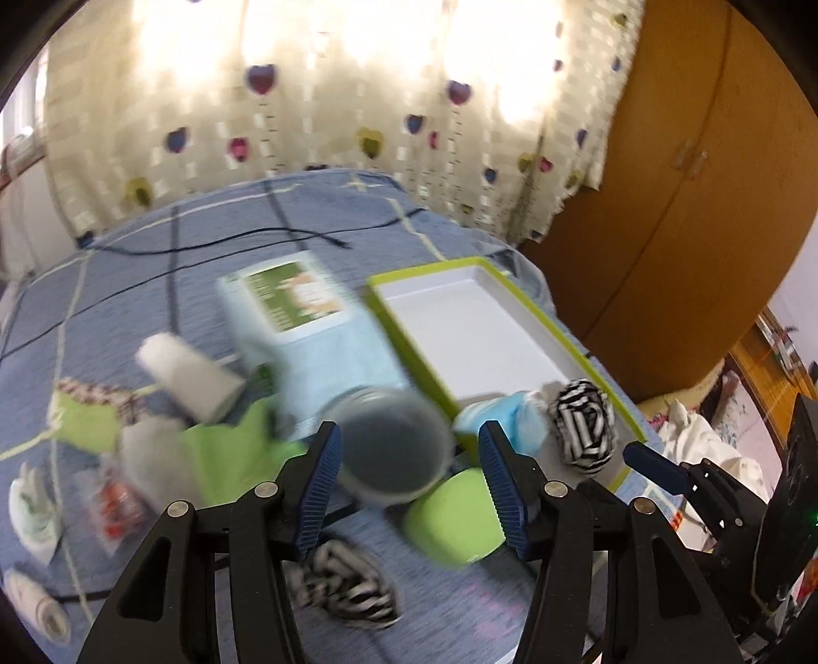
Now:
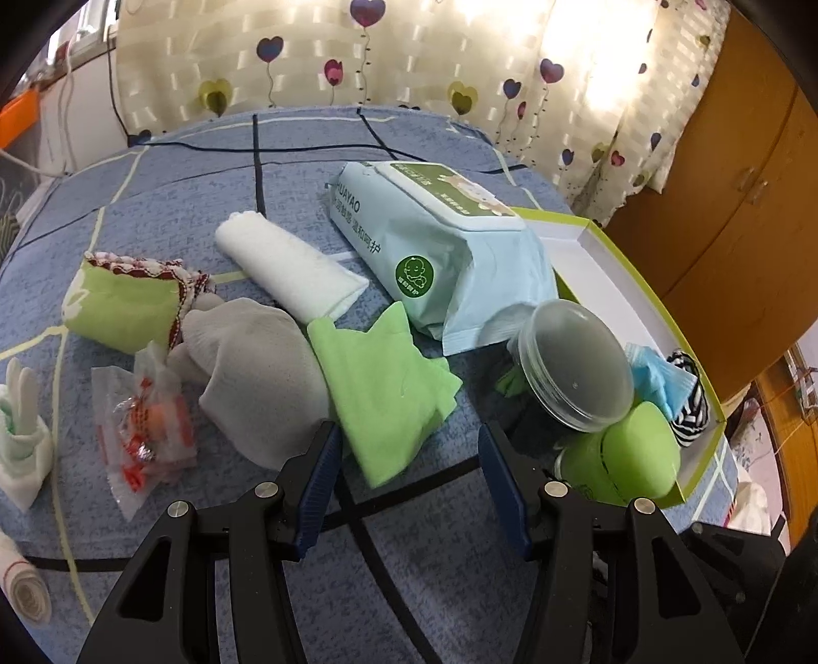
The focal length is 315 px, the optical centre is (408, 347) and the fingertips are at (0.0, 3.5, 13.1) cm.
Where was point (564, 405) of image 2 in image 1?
[363, 489]
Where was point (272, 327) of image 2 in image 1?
[167, 438]
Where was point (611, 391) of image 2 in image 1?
[424, 465]
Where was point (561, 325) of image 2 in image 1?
[361, 416]
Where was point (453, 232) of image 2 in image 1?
[273, 348]
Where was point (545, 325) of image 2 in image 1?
[345, 418]
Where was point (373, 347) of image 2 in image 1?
[232, 445]
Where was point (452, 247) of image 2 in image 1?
[275, 359]
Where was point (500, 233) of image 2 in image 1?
[321, 334]
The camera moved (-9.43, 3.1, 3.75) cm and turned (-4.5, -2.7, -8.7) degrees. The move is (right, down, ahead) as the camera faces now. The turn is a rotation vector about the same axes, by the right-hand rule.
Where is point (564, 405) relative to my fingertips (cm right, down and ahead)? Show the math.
In image 1: (363, 489)
Lens distortion: too large to triangulate
Depth ≈ 11.8 cm
Right of the camera ≈ 6.5 cm
Down from the camera ≈ 2.4 cm
Offset = (right, down, depth) - fingertips = (6.5, 2.4, 11.8) - (0.0, 3.5, 13.1) = (6.5, -1.1, -1.3) cm
Between the fingers? no
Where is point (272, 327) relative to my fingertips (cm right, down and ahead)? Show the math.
In image 1: (167, 438)
Lens distortion: too large to triangulate
Depth ≈ 11.3 cm
Right of the camera ≈ -5.2 cm
Down from the camera ≈ -0.7 cm
Offset = (right, down, depth) - fingertips = (-5.2, -0.7, 11.3) - (0.0, 3.5, 13.1) = (-5.2, -4.2, -1.8) cm
Between the fingers? no
